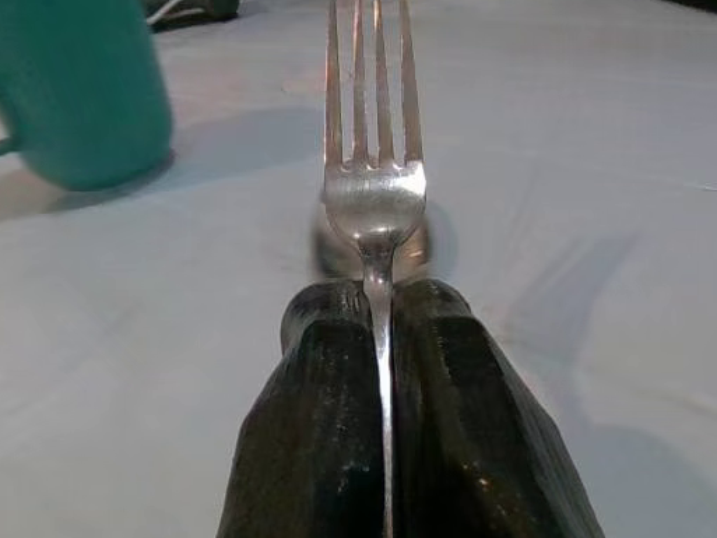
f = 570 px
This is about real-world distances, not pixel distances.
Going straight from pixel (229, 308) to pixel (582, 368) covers 102 millimetres.
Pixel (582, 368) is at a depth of 145 millimetres.
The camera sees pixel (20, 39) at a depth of 205 millimetres.
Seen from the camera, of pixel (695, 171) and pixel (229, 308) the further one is pixel (695, 171).
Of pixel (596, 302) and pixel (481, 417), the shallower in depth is pixel (481, 417).
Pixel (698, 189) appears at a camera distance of 209 millimetres.
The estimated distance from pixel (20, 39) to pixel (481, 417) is 225 millimetres.
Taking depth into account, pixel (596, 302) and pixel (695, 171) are 94 millimetres apart.
